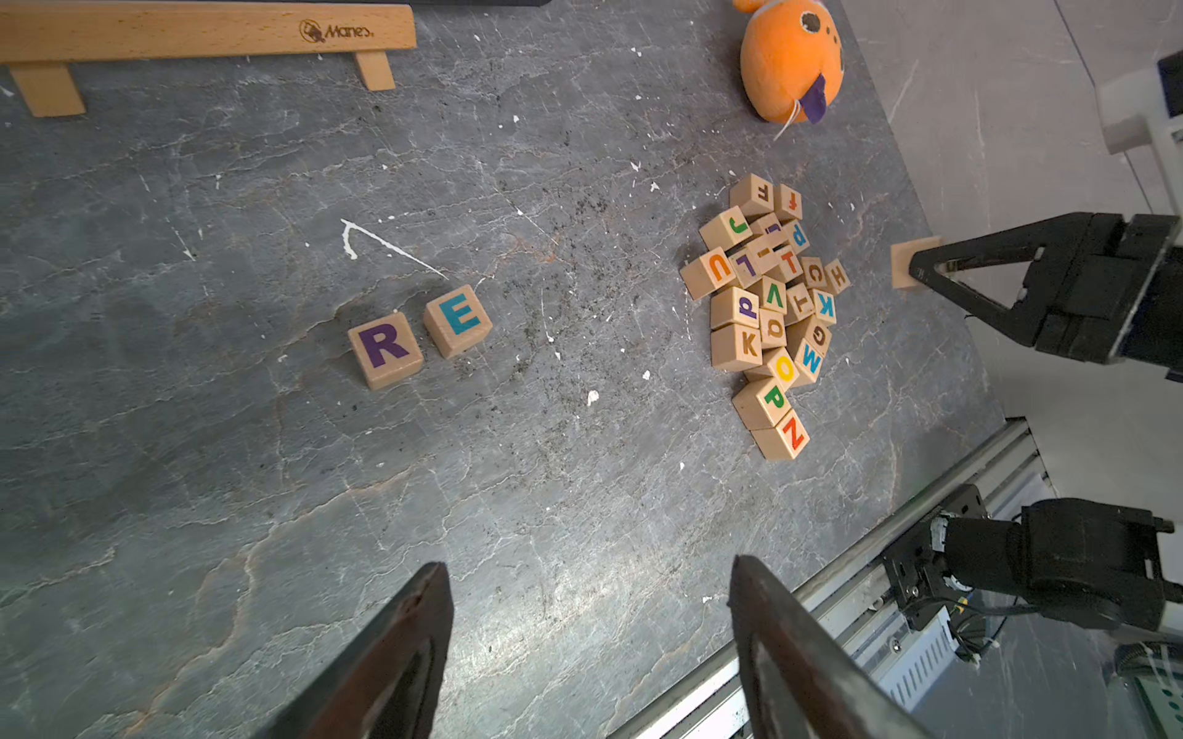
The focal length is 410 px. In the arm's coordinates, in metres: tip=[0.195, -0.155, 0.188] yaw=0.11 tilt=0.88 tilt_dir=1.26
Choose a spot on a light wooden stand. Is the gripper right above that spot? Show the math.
Light wooden stand: at (376, 26)
Going straight down, the gripper lands at: (461, 533)
Gap right in the picture ≈ -0.080 m
Gap up in the picture ≈ 0.260 m
Picture right, in the arm's axes = (cos(yaw), sin(yaw)) = (cos(0.11), sin(0.11)) = (0.994, 0.110)
Picture up, in the arm's axes = (-sin(yaw), cos(yaw)) = (-0.110, 0.994)
Move = gap right × picture right + gap up × picture up = -0.080 × (0.994, 0.110) + 0.260 × (-0.110, 0.994) = (-0.108, 0.250) m
Target = tip + move = (0.195, -0.155) + (-0.108, 0.250) = (0.087, 0.095) m
Length of the move = √((-0.108)² + 0.250²) = 0.272 m
Lined up (within 0.02 m)? 0.272 ≥ 0.02, so no
